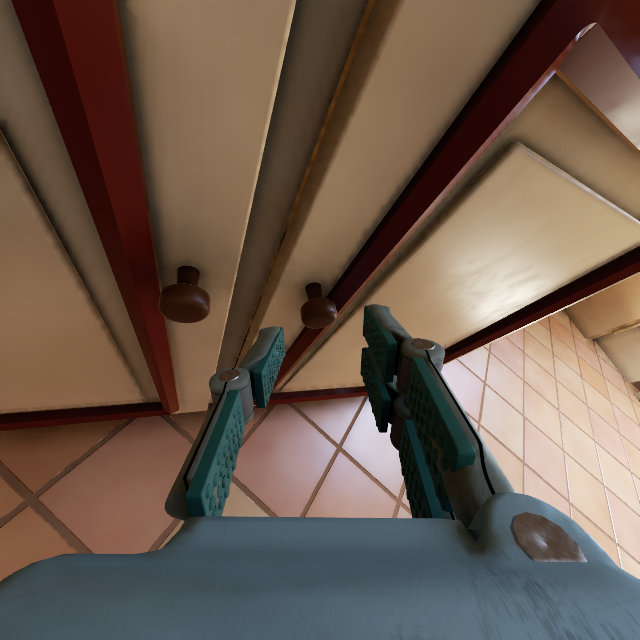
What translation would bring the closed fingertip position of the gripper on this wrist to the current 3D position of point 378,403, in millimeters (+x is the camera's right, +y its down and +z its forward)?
(24, 18, -20)

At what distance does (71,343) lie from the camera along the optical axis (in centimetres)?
18.6

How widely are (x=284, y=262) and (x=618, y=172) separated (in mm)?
202

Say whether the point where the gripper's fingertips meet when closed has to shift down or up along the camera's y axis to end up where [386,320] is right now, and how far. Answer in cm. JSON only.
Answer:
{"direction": "up", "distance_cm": 1.8}

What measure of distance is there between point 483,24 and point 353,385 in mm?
453

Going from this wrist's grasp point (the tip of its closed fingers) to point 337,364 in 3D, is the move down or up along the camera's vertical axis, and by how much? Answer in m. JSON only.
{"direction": "down", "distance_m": 0.043}

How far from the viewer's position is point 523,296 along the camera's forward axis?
25.8cm

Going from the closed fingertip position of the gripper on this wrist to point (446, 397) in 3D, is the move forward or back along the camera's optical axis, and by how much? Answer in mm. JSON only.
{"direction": "back", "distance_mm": 66}

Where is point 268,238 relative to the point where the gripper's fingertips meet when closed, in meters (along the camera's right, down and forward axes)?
(-0.034, -0.070, 0.028)

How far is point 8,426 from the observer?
293 mm

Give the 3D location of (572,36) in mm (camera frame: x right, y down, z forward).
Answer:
(74, -83, 73)

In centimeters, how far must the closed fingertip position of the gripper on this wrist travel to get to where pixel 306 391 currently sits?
35.2

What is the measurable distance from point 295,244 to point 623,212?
0.226 metres

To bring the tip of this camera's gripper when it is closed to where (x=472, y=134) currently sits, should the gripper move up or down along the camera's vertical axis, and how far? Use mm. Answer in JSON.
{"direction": "up", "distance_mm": 89}

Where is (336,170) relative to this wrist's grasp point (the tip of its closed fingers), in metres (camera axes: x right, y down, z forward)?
(0.005, -0.082, -0.023)

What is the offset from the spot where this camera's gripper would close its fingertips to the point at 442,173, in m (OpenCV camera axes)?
(0.051, -0.081, -0.023)

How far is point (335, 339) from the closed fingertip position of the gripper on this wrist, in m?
0.139

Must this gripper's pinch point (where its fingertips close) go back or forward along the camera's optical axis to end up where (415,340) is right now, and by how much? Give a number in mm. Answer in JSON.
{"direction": "back", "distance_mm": 38}

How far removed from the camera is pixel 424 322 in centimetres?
27.1

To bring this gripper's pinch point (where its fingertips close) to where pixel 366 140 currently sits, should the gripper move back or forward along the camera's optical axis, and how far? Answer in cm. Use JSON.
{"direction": "back", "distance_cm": 3.2}
